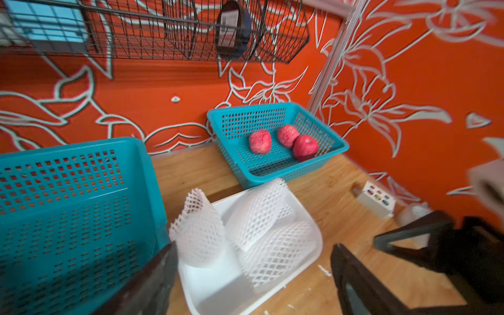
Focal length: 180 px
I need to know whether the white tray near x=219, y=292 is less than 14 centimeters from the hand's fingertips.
Nope
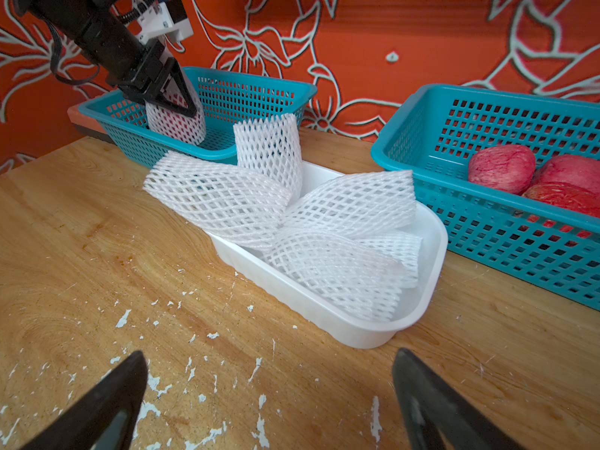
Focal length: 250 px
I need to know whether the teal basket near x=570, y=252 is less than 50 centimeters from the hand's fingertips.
Yep
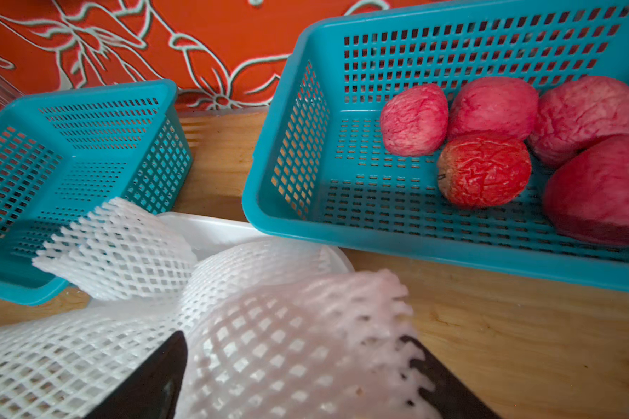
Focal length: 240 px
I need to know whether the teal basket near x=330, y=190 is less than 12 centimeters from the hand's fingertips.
Nope
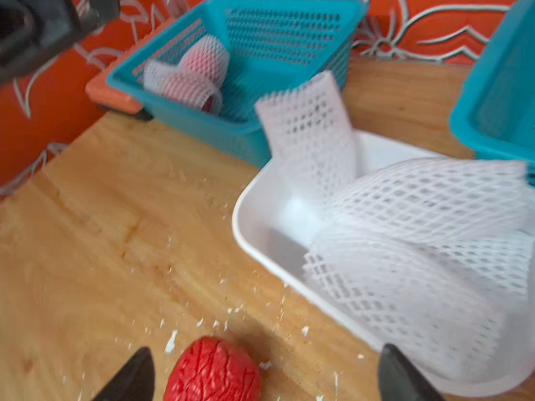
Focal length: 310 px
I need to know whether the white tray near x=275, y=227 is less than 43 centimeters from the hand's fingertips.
Yep
